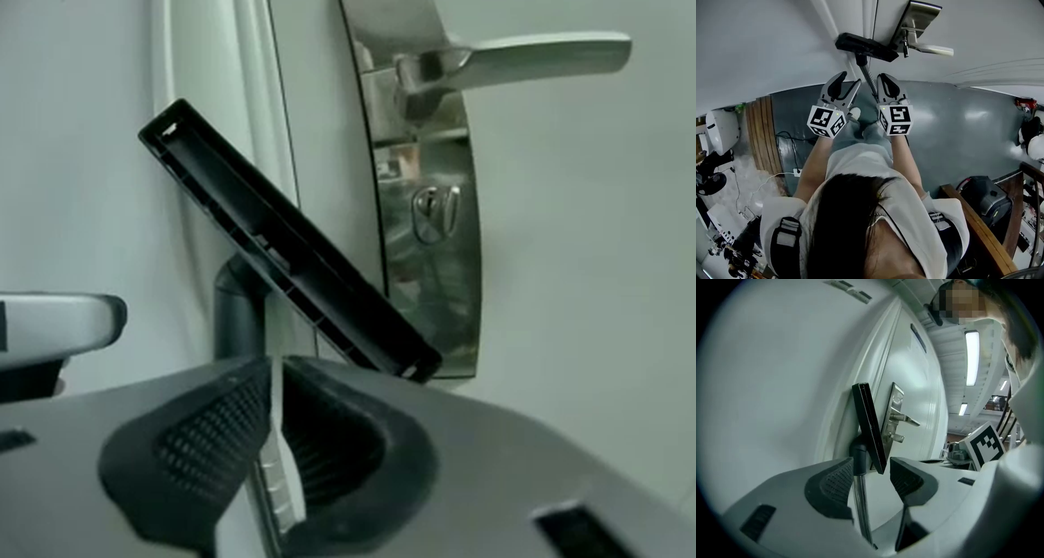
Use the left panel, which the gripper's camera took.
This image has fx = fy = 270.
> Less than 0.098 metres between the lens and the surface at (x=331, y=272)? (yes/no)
No.
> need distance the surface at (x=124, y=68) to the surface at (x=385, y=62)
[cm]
Roughly 29.5 centimetres in a straight line.
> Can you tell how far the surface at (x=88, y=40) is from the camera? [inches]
6.5 inches, roughly.
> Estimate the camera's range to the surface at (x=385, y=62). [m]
Depth: 0.150 metres.
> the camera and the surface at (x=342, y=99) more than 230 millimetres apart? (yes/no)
No.
